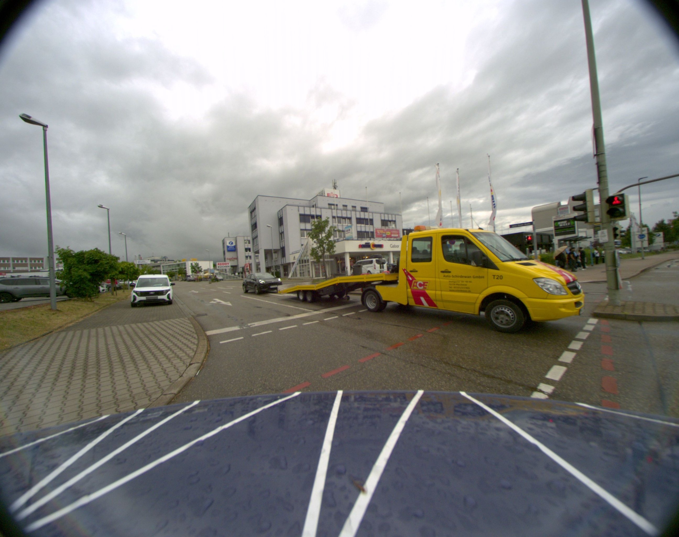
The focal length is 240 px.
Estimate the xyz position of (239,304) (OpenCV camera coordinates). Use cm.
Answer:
(-542, 178, 1279)

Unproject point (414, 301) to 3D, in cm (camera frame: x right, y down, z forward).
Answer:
(191, 78, 620)

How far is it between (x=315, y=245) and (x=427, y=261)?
25.2 meters

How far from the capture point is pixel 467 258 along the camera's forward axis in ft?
16.5

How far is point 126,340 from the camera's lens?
20.5ft

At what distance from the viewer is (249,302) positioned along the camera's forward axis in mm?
13093

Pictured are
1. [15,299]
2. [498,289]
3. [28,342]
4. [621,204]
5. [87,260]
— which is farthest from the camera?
[15,299]

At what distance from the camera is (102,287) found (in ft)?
46.0

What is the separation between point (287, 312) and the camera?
930 centimetres

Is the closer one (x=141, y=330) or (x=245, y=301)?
(x=141, y=330)

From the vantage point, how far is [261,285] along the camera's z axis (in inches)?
637

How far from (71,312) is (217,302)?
588 cm

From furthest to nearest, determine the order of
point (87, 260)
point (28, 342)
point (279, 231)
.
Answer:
point (279, 231) > point (87, 260) > point (28, 342)

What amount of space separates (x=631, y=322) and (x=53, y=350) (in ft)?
42.0

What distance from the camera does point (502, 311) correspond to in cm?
472

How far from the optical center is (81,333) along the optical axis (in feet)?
23.9

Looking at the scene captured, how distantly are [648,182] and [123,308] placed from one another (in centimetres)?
3051

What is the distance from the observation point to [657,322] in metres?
4.83

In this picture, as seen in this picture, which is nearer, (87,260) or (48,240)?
(48,240)

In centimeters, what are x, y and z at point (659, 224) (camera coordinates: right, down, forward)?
(10021, -1459, 7493)

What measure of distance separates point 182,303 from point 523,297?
57.4 ft

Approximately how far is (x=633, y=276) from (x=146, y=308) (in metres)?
27.4

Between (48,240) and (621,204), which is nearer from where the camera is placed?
(621,204)
